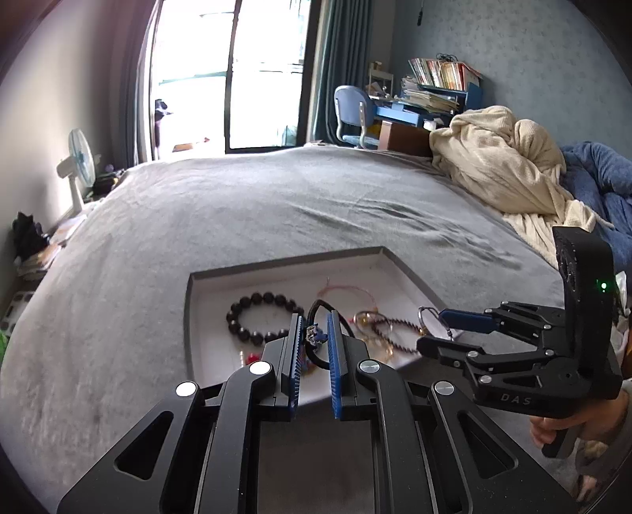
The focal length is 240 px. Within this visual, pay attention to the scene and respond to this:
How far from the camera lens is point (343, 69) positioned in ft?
5.800

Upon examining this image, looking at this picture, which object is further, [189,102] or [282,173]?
[189,102]

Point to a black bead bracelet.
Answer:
[241, 316]

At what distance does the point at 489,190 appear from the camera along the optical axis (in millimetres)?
795

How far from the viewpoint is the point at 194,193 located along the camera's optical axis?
55.3 centimetres

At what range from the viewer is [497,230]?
2.102ft

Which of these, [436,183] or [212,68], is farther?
[212,68]

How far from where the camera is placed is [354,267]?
370 millimetres

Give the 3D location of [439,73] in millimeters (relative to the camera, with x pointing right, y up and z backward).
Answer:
(898, 1375, -1208)

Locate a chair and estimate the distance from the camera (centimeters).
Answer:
(352, 114), 128.1 centimeters

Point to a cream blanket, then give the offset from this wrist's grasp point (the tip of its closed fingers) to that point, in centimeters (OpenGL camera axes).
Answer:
(501,165), offset (74.1, 41.7, -57.4)

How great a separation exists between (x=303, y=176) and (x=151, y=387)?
689 mm

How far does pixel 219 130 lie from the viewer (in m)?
2.262

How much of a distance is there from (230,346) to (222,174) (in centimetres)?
61.8

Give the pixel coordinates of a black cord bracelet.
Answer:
[316, 306]

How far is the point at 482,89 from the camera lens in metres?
1.068

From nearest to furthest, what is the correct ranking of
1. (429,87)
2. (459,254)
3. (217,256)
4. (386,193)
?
(217,256), (459,254), (386,193), (429,87)

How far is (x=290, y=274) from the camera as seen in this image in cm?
33.2

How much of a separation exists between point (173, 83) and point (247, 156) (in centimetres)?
222.2

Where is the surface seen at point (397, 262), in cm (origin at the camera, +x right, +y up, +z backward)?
(12.4, -0.1, -35.5)

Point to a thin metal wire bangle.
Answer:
(420, 311)

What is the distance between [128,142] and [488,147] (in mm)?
2620

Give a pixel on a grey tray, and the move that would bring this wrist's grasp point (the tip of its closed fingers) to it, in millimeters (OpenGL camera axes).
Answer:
(283,261), offset (-43, 35, -190)
